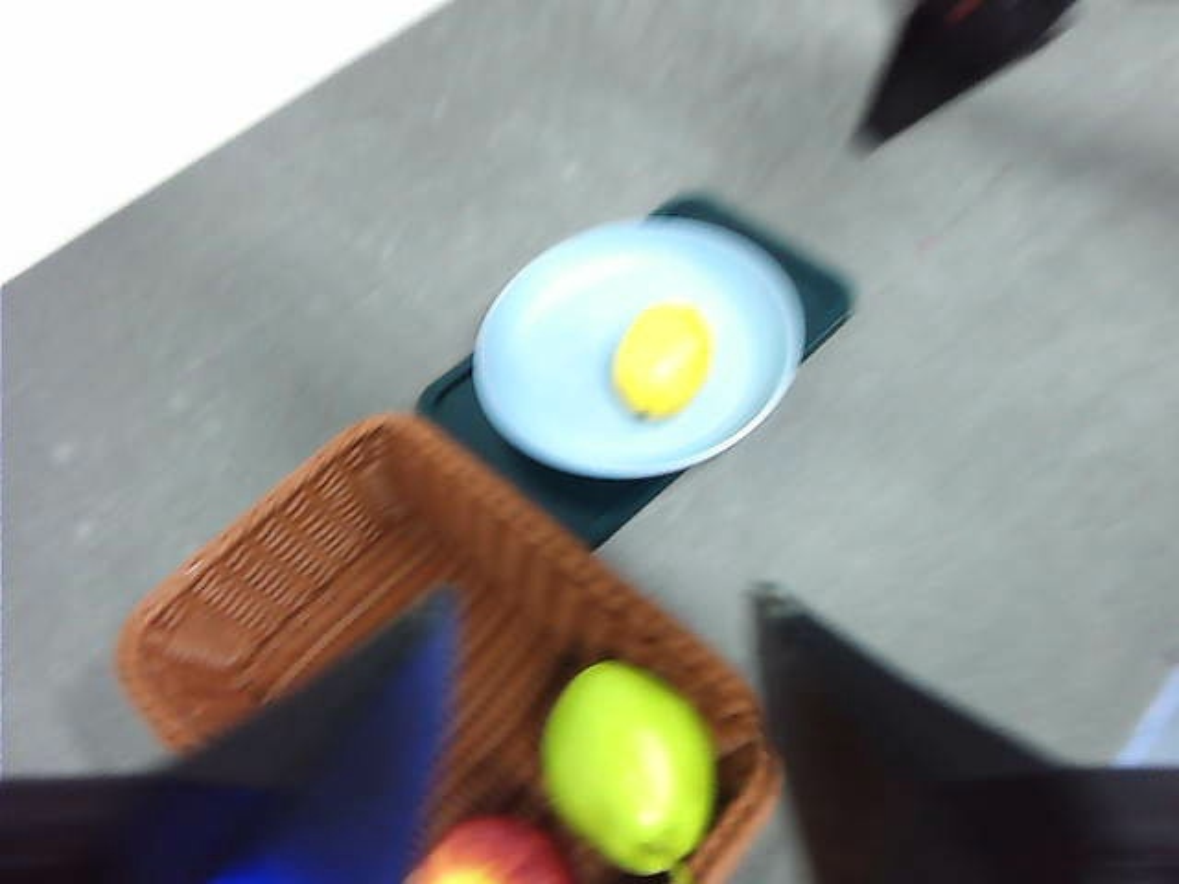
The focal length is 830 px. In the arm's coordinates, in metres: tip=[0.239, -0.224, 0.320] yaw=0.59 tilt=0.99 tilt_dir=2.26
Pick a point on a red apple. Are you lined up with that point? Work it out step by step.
Red apple: at (485, 848)
Going straight down, the gripper lands at: (697, 870)
Error right in the image ≈ -0.081 m
Error up in the image ≈ 0.008 m
Image right, in the arm's axes = (cos(yaw), sin(yaw)) = (cos(0.59), sin(0.59)) = (0.831, 0.556)
Image up, in the arm's axes = (-sin(yaw), cos(yaw)) = (-0.556, 0.831)
Move = error right × image right + error up × image up = -0.081 × (0.831, 0.556) + 0.008 × (-0.556, 0.831) = (-0.072, -0.038) m
New position = tip + move = (0.239, -0.224) + (-0.072, -0.038) = (0.167, -0.262) m
Length of the move = √((-0.072)² + (-0.038)²) = 0.081 m
Lined up (within 0.02 m)? 0.081 ≥ 0.02, so no
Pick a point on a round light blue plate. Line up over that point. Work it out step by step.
Round light blue plate: at (555, 326)
Going straight down, the gripper lands at: (697, 870)
Error right in the image ≈ -0.074 m
Error up in the image ≈ 0.339 m
Image right, in the arm's axes = (cos(yaw), sin(yaw)) = (cos(0.59), sin(0.59)) = (0.831, 0.556)
Image up, in the arm's axes = (-sin(yaw), cos(yaw)) = (-0.556, 0.831)
Move = error right × image right + error up × image up = -0.074 × (0.831, 0.556) + 0.339 × (-0.556, 0.831) = (-0.250, 0.241) m
New position = tip + move = (0.239, -0.224) + (-0.250, 0.241) = (-0.011, 0.017) m
Length of the move = √((-0.250)² + 0.241²) = 0.347 m
Lined up to begin with (within 0.02 m)? 0.347 ≥ 0.02, so no
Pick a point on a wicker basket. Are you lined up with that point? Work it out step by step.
Wicker basket: at (391, 514)
Going straight down, the gripper lands at: (697, 870)
Error right in the image ≈ -0.169 m
Error up in the image ≈ 0.201 m
Image right, in the arm's axes = (cos(yaw), sin(yaw)) = (cos(0.59), sin(0.59)) = (0.831, 0.556)
Image up, in the arm's axes = (-sin(yaw), cos(yaw)) = (-0.556, 0.831)
Move = error right × image right + error up × image up = -0.169 × (0.831, 0.556) + 0.201 × (-0.556, 0.831) = (-0.252, 0.073) m
New position = tip + move = (0.239, -0.224) + (-0.252, 0.073) = (-0.013, -0.151) m
Length of the move = √((-0.252)² + 0.073²) = 0.262 m
Lined up (within 0.02 m)? 0.262 ≥ 0.02, so no
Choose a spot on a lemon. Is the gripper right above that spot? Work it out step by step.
Lemon: at (665, 350)
Going straight down, the gripper lands at: (697, 870)
Error right in the image ≈ 0.001 m
Error up in the image ≈ 0.273 m
Image right, in the arm's axes = (cos(yaw), sin(yaw)) = (cos(0.59), sin(0.59)) = (0.831, 0.556)
Image up, in the arm's axes = (-sin(yaw), cos(yaw)) = (-0.556, 0.831)
Move = error right × image right + error up × image up = 0.001 × (0.831, 0.556) + 0.273 × (-0.556, 0.831) = (-0.151, 0.227) m
New position = tip + move = (0.239, -0.224) + (-0.151, 0.227) = (0.088, 0.003) m
Length of the move = √((-0.151)² + 0.227²) = 0.273 m
Lined up (within 0.02 m)? 0.273 ≥ 0.02, so no
